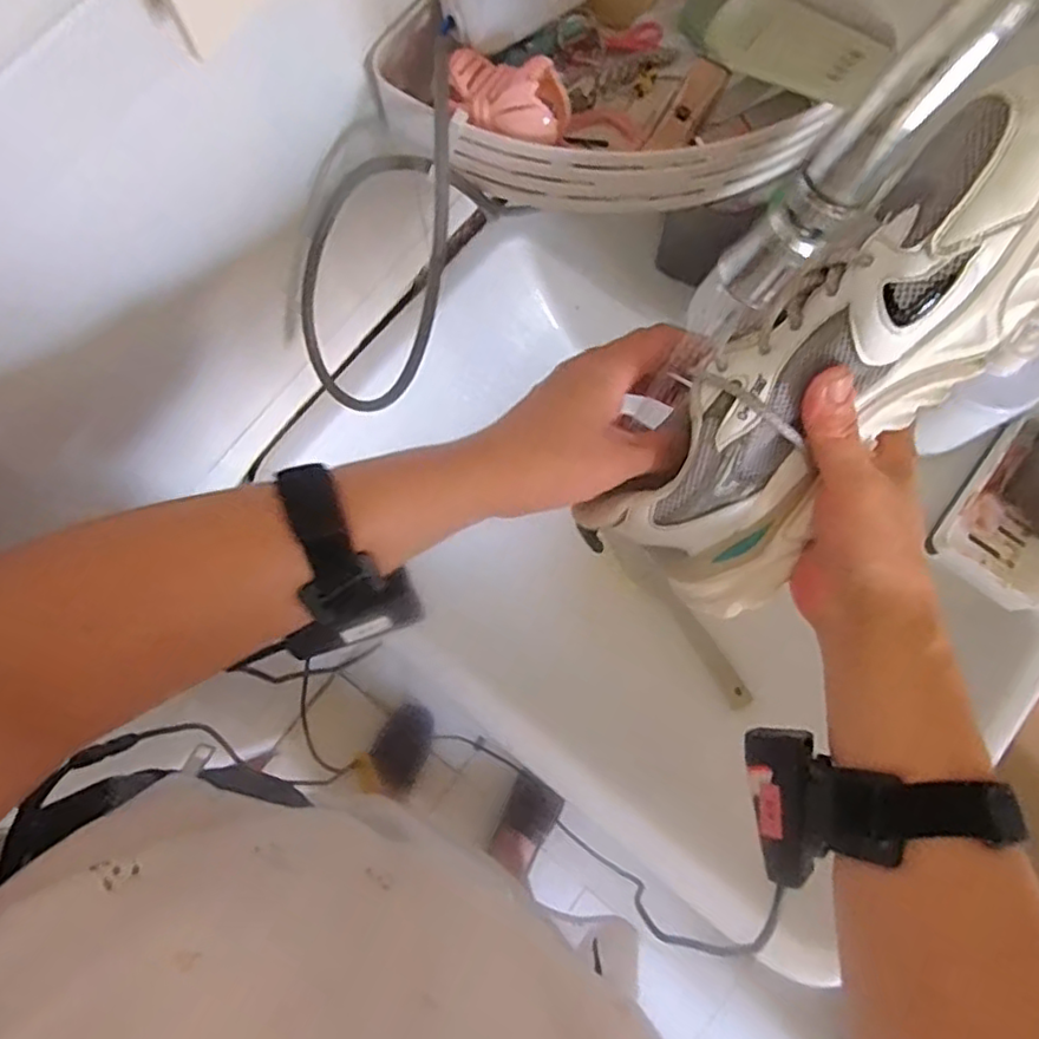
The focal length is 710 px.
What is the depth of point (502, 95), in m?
0.373
